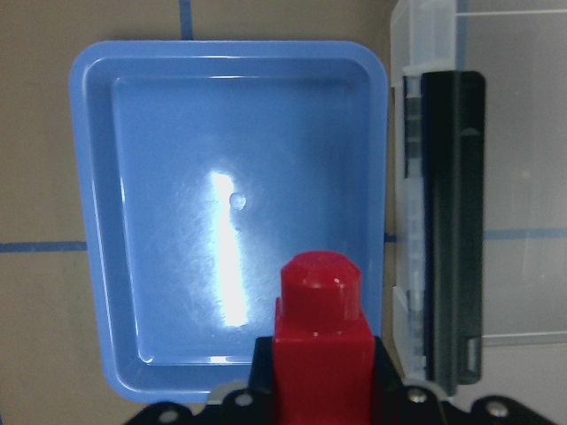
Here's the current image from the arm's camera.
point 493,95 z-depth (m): 0.367
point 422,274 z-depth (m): 0.225
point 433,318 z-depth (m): 0.223
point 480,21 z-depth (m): 0.355
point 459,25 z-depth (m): 0.355
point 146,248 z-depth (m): 0.395
